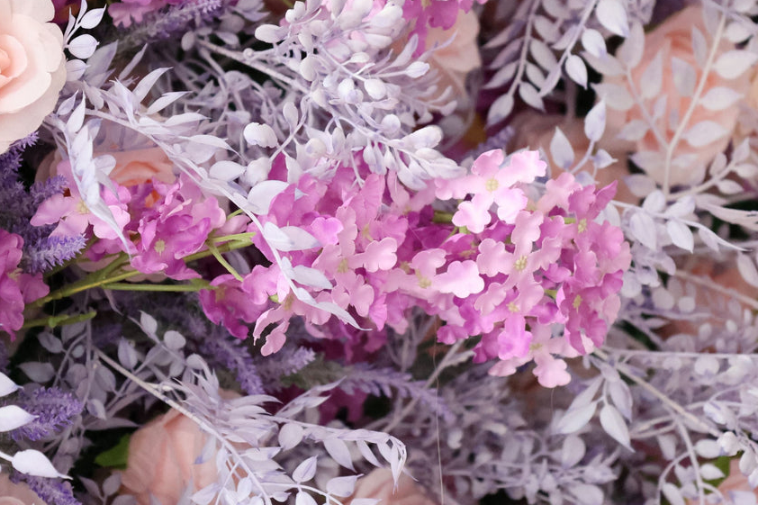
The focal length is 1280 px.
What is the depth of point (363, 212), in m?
0.53
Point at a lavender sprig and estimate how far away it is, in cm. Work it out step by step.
Position in the image: (47, 412)
Edges: (13, 437), (72, 394)
Size in the image = √((72 - 13)² + (437 - 394)²) = 73 px
Real size ≈ 3.1 cm
Depth = focal length × real size / size in the image = 1280 × 3.1 / 73 = 54.4 cm
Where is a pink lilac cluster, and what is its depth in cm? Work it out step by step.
Position in the image: (447, 264)
Edges: (226, 287), (626, 267)
Size in the image = √((626 - 226)² + (287 - 267)²) = 400 px
Real size ≈ 17.1 cm
Depth = focal length × real size / size in the image = 1280 × 17.1 / 400 = 54.7 cm
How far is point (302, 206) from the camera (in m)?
0.52
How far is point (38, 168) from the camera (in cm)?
58.3
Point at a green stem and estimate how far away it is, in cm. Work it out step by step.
Position in the image: (159, 287)
Edges: (101, 287), (212, 285)
Size in the image = √((212 - 101)² + (287 - 285)²) = 111 px
Real size ≈ 4.8 cm
Depth = focal length × real size / size in the image = 1280 × 4.8 / 111 = 55.4 cm
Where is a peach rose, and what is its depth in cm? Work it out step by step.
Position in the image: (675, 103)
Edges: (663, 181), (687, 7)
Size in the image = √((687 - 663)² + (181 - 7)²) = 176 px
Real size ≈ 9.9 cm
Depth = focal length × real size / size in the image = 1280 × 9.9 / 176 = 72.0 cm
